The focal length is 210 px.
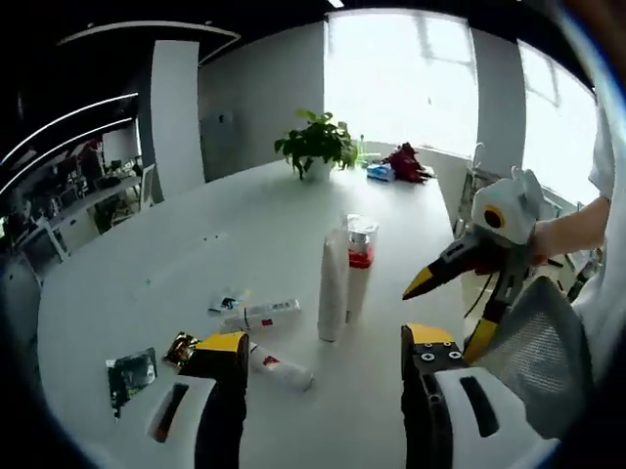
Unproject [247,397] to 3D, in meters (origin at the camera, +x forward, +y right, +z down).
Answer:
(0.183, -0.084, 0.198)

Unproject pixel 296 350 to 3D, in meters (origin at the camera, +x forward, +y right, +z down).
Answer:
(0.252, -0.028, 0.159)

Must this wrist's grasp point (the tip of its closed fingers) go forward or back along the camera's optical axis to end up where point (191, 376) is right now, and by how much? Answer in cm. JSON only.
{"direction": "back", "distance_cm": 6.9}

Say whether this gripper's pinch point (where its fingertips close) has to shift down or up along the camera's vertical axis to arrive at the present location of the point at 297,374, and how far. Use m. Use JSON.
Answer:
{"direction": "down", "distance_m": 0.111}

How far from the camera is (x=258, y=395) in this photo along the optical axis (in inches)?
7.39

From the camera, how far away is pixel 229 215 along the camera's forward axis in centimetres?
63.9

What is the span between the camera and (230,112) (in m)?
2.550

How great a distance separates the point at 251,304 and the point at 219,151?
11.046ft

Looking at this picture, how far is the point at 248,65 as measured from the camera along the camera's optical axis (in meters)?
2.156

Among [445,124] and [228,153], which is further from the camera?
[228,153]

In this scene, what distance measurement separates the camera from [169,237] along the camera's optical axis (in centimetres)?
51.0

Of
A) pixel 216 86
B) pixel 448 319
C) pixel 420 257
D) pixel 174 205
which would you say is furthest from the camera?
pixel 216 86

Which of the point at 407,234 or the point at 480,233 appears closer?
the point at 480,233

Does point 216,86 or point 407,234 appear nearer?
point 407,234

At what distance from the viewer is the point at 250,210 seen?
670 mm

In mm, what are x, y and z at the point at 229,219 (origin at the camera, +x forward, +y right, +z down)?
(612, -277, -48)

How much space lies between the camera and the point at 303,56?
74.05 inches

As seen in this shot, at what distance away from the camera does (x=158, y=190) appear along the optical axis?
6.729 feet

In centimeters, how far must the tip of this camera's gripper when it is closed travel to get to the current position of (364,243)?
11.8

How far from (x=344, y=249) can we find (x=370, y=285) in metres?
0.210

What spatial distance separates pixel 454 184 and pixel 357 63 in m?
1.767

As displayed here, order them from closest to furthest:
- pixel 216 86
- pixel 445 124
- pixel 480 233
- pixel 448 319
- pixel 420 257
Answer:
1. pixel 480 233
2. pixel 448 319
3. pixel 420 257
4. pixel 445 124
5. pixel 216 86

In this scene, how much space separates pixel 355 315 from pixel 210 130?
3.605 metres

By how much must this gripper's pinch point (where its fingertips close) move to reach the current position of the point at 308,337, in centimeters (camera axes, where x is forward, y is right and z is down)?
(14.7, -1.0, 9.7)

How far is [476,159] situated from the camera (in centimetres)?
157.2

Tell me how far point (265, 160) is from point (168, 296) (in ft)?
9.068

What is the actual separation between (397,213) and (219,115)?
3205 mm
